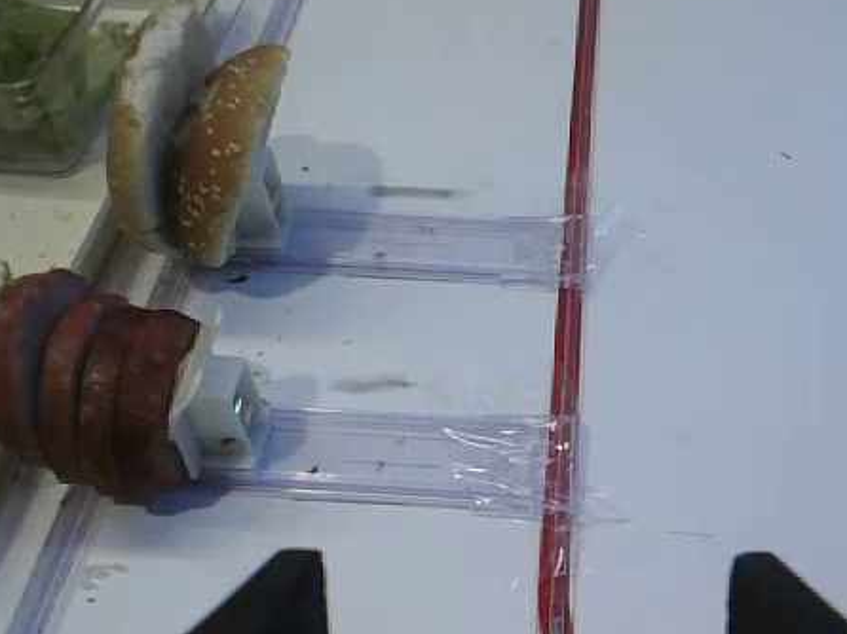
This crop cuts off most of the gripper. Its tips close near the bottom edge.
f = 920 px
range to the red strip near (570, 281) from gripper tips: 284 millimeters
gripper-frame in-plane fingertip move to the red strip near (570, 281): right by 19 millimeters, down by 37 millimeters
